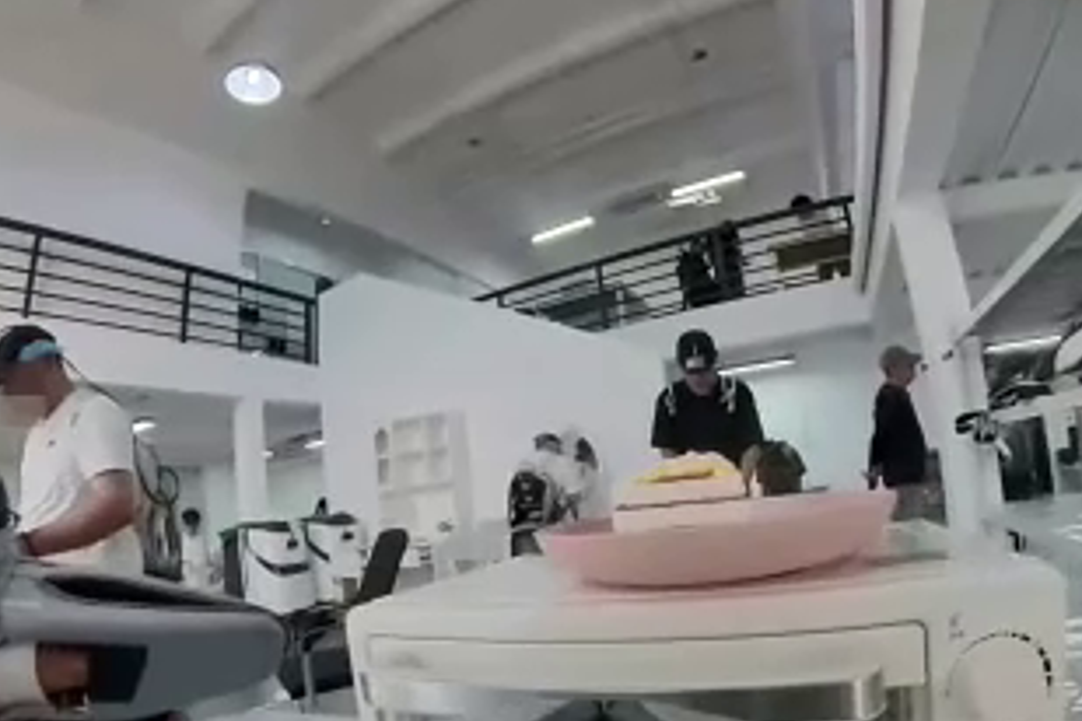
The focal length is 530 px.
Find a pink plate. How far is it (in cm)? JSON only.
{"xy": [800, 533], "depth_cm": 25.6}
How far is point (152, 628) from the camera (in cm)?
12.3
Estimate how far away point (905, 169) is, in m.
2.075
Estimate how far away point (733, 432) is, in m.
2.429
